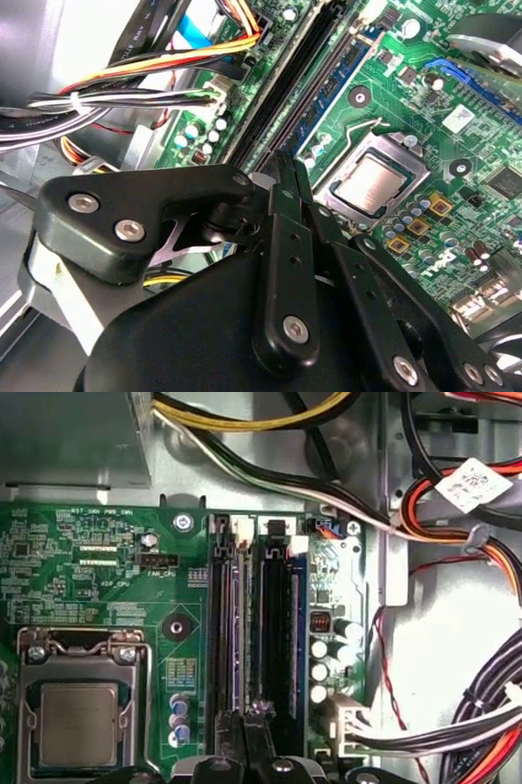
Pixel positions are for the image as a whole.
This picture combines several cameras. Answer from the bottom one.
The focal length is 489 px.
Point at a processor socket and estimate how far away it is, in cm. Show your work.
Pixel: (80, 713)
Edge pixels: (78, 682), (78, 768)
Size in the image = 768 − 682 = 86 px
Physical size ≈ 3.3 cm
Distance = focal length × physical size / size in the image = 489 × 3.3 / 86 = 18.8 cm
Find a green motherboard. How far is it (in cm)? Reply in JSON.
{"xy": [5, 559], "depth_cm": 19.6}
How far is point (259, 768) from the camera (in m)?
0.106
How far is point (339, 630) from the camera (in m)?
0.201
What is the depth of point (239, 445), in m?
0.216
